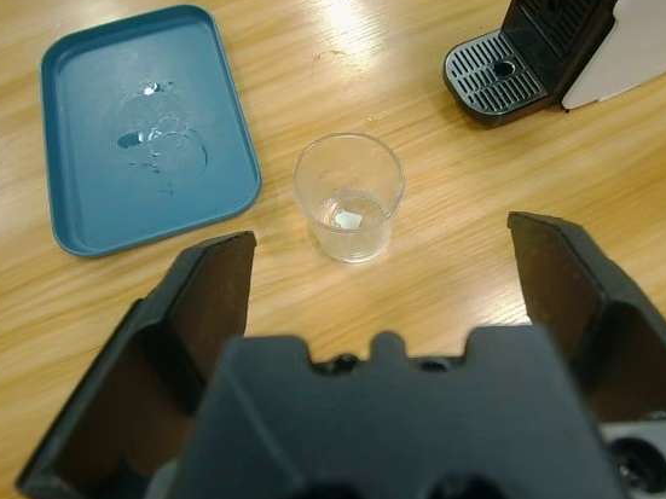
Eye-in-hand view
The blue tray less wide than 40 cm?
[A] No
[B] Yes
[B]
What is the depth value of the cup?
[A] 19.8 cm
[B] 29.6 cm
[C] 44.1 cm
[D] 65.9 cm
[B]
